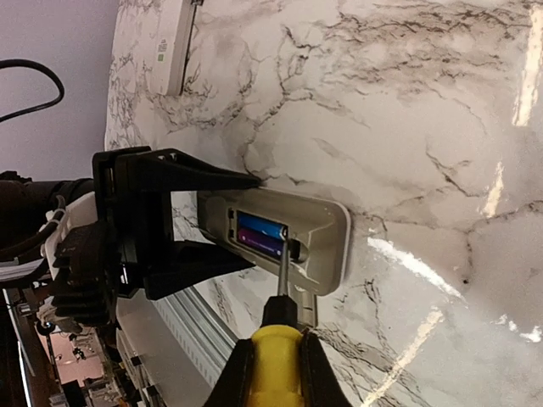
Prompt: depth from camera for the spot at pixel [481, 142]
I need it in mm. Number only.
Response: 93

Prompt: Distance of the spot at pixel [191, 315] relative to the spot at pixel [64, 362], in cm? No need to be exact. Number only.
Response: 356

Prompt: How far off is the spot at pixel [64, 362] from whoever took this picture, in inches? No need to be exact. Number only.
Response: 98

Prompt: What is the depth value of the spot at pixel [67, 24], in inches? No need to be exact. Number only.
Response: 18

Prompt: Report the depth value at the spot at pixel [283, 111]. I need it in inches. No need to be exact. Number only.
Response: 7

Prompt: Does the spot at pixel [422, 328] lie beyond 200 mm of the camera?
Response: no

